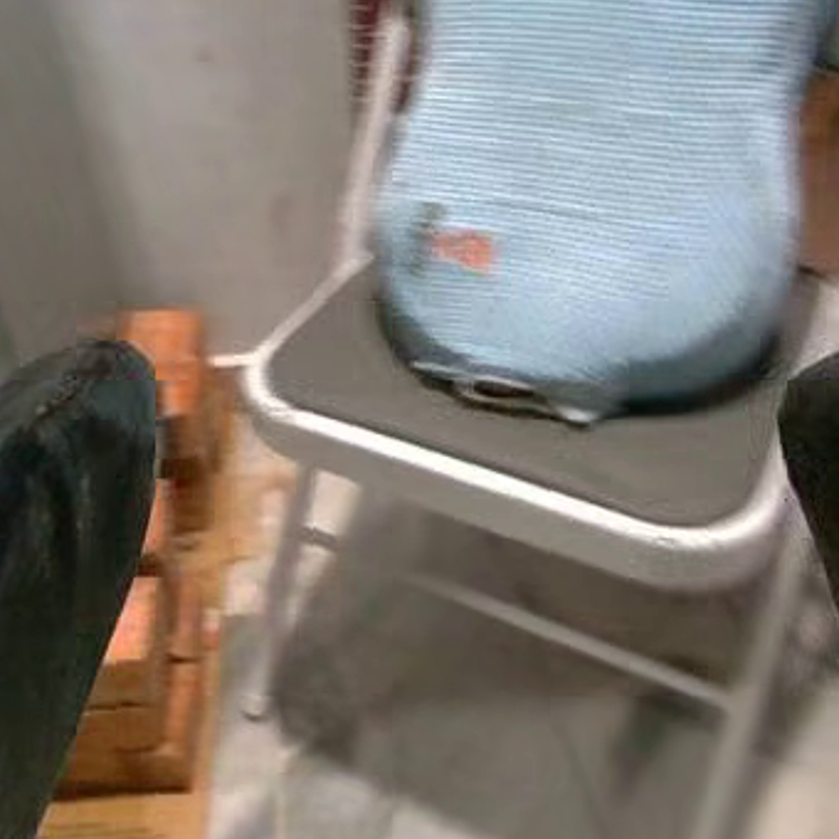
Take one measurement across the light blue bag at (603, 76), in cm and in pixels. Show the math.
Actual size ~ 26.3 cm
Edges: (423, 50), (797, 105)
Size in the image = sqrt((797 - 423)**2 + (105 - 50)**2) = 378 px
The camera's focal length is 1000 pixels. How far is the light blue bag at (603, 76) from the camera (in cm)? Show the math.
Distance = focal length * actual size / size in the image = 1000 * 26.3 / 378 = 69.6 cm
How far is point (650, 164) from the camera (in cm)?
66.7
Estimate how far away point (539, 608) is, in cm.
102.7
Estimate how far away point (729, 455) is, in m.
0.633
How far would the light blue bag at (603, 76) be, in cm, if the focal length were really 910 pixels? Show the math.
Distance = focal length * actual size / size in the image = 910 * 26.3 / 378 = 63.3 cm
